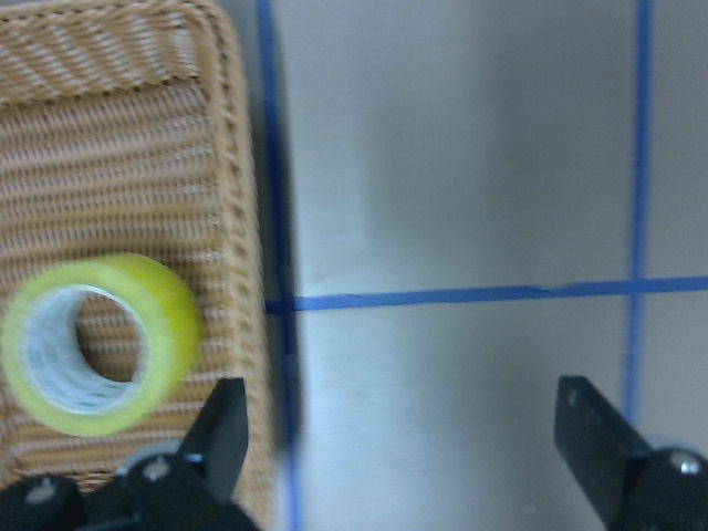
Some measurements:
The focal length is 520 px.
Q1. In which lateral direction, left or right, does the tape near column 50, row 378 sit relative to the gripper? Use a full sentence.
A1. The tape near column 50, row 378 lies to the gripper's left.

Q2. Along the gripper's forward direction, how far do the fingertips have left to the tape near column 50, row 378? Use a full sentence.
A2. Counting only the direction the gripper points, the tape near column 50, row 378 is ahead of the jaw tips by 16 cm.

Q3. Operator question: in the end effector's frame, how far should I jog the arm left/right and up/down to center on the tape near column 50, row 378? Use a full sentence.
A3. To center the tape near column 50, row 378 on the tool axis, the gripper moves 22 cm left and 7 cm down.

